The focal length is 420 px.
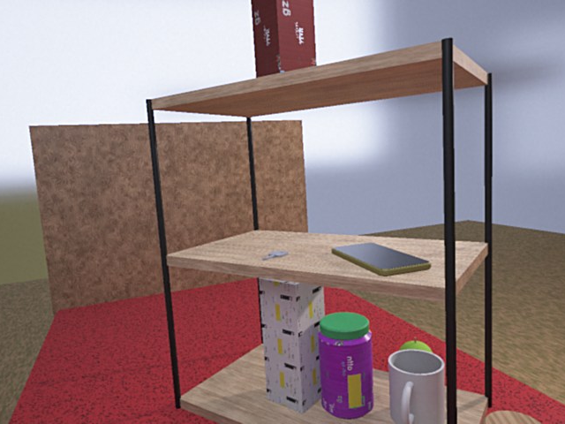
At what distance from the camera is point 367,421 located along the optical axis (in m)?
0.583

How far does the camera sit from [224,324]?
100.9 centimetres

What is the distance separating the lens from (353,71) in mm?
434

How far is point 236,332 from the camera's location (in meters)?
0.958

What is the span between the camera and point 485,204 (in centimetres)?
58.6

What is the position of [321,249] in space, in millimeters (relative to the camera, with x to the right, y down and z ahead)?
(58, 55, 618)

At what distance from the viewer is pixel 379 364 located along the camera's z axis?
771 mm

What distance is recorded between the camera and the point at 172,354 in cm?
65.9

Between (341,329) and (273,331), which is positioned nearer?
(341,329)

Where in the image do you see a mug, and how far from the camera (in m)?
(417, 388), 0.546 m

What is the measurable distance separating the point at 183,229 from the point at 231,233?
15.4cm

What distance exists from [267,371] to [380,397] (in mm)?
177

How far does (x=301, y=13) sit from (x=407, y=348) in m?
0.565

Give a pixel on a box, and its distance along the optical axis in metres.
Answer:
(291, 342), 0.604 metres

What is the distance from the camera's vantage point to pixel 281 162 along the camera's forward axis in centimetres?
139.4

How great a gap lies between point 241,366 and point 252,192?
12.75 inches

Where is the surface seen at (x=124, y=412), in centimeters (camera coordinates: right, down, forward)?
(-25.1, 31.8, 67.1)

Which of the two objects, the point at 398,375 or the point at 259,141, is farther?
the point at 259,141

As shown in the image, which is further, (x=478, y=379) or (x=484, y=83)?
(x=478, y=379)

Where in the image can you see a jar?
(346, 365)

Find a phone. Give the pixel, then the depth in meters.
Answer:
(380, 259), 0.506 meters
